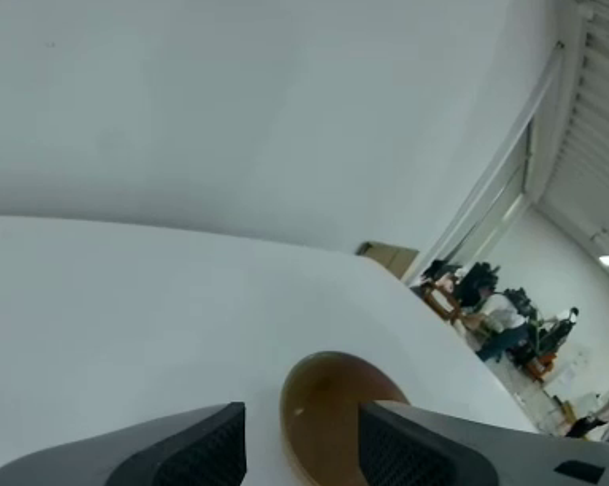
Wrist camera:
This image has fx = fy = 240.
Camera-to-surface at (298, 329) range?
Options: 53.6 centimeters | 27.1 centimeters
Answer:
27.1 centimeters
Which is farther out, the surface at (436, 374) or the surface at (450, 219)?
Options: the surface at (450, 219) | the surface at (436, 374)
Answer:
the surface at (450, 219)
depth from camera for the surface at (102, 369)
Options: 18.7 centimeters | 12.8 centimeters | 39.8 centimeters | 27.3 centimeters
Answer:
12.8 centimeters
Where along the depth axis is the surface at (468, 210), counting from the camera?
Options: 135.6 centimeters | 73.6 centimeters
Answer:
135.6 centimeters
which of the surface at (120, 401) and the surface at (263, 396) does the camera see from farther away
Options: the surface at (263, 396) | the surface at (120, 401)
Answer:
the surface at (263, 396)
